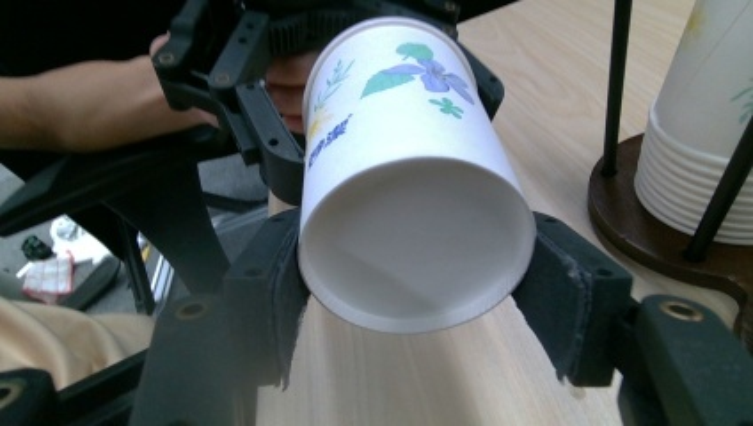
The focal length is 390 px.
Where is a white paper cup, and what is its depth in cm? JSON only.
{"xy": [420, 226], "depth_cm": 7.4}
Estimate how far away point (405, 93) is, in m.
0.078
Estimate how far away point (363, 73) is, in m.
0.087
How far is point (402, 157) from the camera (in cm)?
6.4
